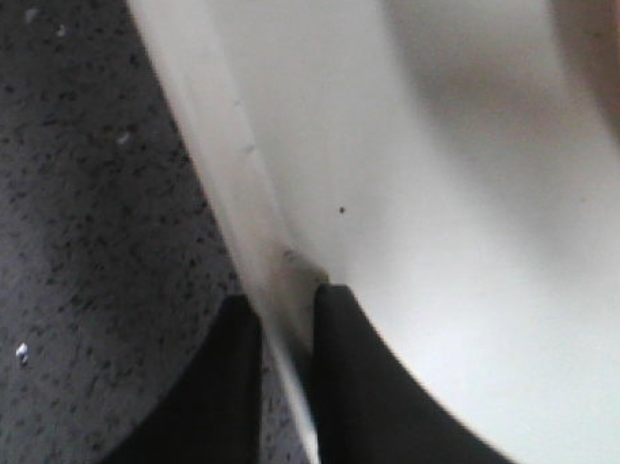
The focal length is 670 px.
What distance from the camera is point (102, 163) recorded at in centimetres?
17.8

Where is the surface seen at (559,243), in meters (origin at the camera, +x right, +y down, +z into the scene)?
(0.056, 0.002, 0.155)

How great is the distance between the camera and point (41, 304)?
18.9 centimetres

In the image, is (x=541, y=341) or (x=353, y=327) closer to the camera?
(x=353, y=327)

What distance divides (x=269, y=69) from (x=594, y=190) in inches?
2.99

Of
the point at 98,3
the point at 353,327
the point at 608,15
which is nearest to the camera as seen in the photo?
the point at 353,327

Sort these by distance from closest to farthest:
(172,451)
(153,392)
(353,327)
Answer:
1. (172,451)
2. (353,327)
3. (153,392)

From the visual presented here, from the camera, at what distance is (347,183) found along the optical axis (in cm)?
14.5

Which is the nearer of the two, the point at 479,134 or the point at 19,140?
the point at 479,134

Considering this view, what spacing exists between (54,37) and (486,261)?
0.12 m

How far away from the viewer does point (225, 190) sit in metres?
0.14

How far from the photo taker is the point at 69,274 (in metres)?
0.19

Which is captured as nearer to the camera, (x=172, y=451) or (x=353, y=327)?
(x=172, y=451)

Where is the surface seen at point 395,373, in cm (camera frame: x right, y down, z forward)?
(1.1, 1.8, 9.1)

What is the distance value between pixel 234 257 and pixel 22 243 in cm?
6.0

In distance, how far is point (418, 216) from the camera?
14.9 cm

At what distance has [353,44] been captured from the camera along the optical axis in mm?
138

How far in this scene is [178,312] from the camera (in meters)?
0.19

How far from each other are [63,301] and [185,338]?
3.6 cm

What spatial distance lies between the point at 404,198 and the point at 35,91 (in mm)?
102

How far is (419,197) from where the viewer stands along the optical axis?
14.8cm

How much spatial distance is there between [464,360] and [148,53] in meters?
0.10

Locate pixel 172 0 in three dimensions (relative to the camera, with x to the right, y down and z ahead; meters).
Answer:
(-0.027, -0.045, 0.127)
